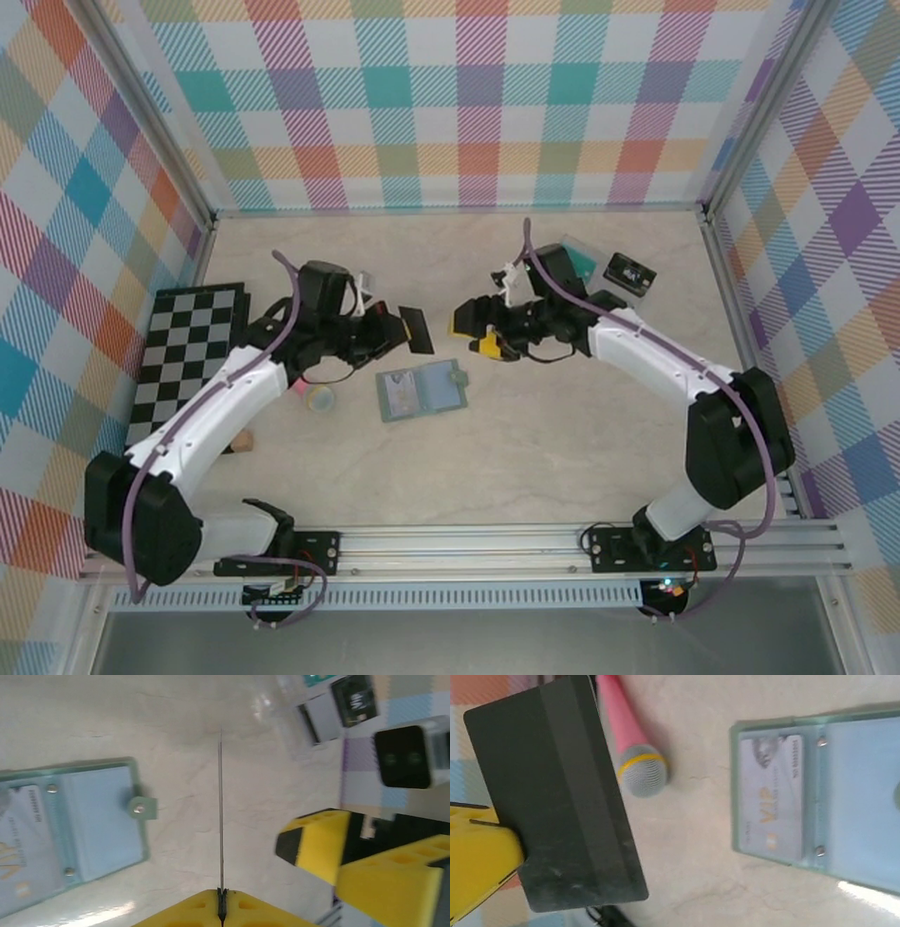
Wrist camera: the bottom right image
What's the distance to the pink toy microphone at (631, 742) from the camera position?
38.4 centimeters
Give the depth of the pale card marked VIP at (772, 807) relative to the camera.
26.8 centimeters
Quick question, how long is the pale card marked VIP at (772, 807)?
9.1 centimeters
